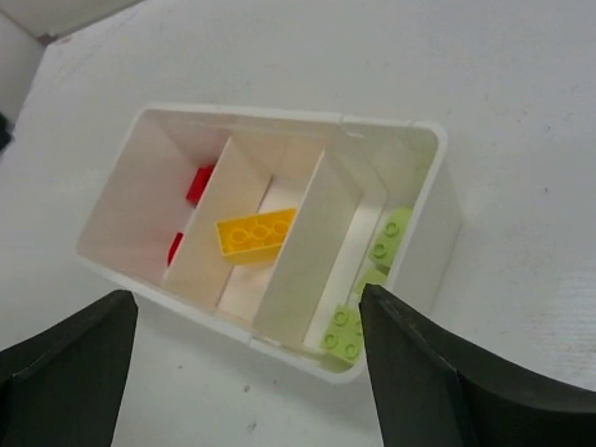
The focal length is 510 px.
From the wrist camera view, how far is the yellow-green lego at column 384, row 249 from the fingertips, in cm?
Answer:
About 19.7cm.
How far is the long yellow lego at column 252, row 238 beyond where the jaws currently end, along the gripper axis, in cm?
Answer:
About 16.1cm.
